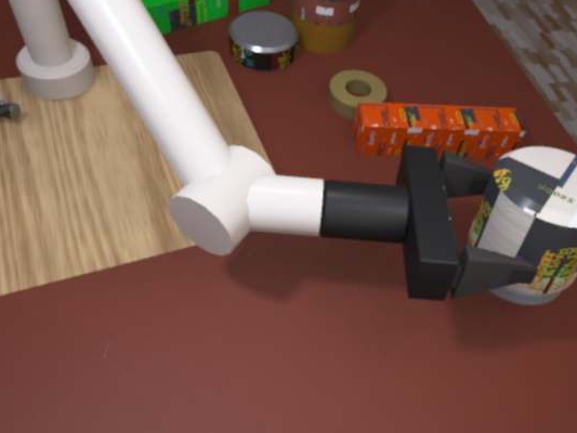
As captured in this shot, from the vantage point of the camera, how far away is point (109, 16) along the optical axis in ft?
1.213

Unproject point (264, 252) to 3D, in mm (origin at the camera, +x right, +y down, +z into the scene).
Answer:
(-22, 34, 508)

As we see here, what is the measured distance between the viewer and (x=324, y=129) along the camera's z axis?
618 millimetres

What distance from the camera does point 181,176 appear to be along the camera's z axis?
38.7 cm

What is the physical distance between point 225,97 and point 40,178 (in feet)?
0.711

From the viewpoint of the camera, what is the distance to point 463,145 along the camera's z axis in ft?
1.935

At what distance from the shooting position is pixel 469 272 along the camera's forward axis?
1.136 feet

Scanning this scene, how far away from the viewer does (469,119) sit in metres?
0.580

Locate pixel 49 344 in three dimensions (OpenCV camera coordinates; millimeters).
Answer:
(-190, 103, 442)

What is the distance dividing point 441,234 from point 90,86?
0.451m

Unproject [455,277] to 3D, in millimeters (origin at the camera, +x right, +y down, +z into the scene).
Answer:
(113, 41, 352)

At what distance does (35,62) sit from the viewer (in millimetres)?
596

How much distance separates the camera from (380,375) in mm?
439

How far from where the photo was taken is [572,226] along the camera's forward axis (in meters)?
0.335

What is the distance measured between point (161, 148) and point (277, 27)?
35.0 centimetres

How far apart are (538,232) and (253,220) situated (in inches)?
7.71
